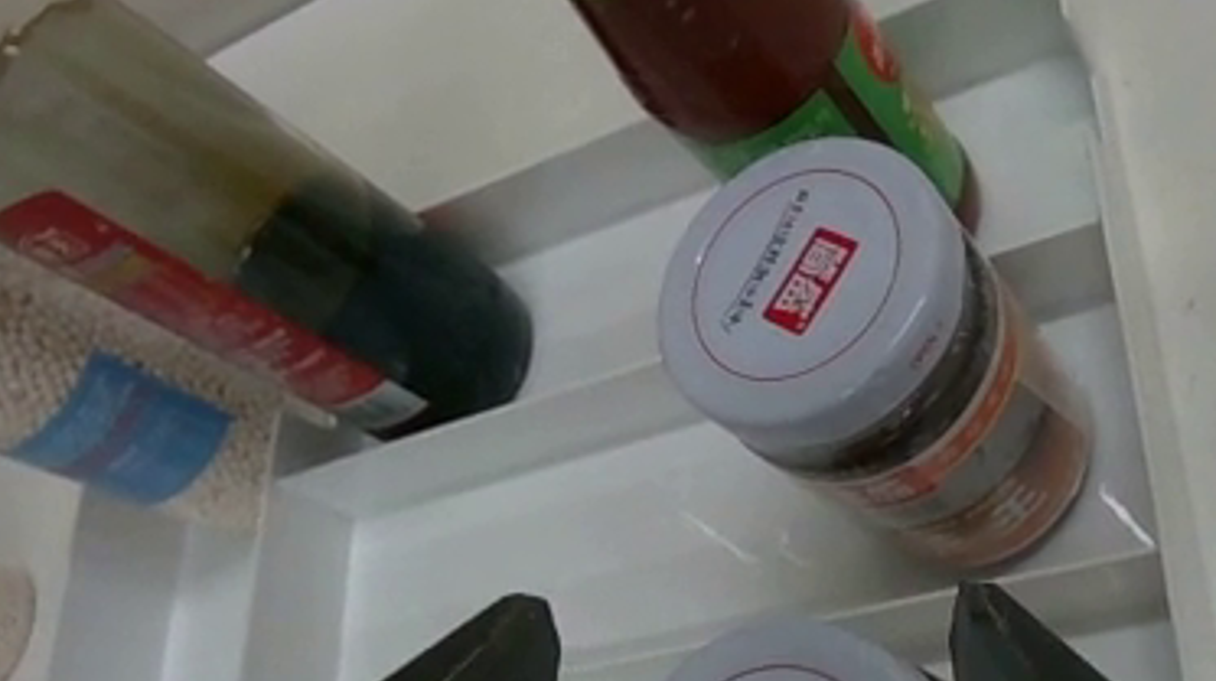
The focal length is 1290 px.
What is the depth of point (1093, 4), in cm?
35.4
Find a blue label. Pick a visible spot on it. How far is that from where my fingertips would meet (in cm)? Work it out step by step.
Where the fingertips would meet: pixel (752, 618), depth ≈ 14.9 cm
Blue label: pixel (132, 438), depth ≈ 38.6 cm
Forward = object depth − fingertip depth = 38.6 − 14.9 = 23.7 cm
Right of the fingertips ≈ -19.6 cm
Down from the fingertips ≈ -2.3 cm
Straight-line distance = √(forward² + right² + down²) = √(23.7² + (-19.6)² + (-2.3)²) = 30.8 cm
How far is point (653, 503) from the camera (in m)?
0.36
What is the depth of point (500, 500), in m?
0.39
